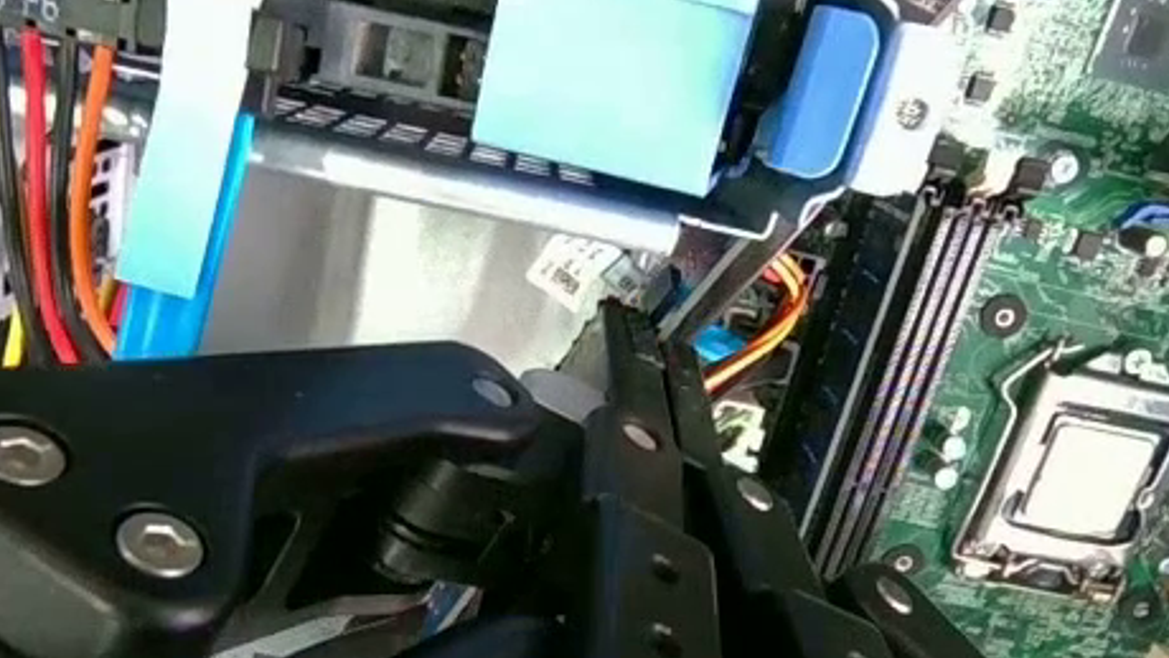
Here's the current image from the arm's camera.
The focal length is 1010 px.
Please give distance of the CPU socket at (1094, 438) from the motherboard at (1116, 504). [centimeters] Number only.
2.2
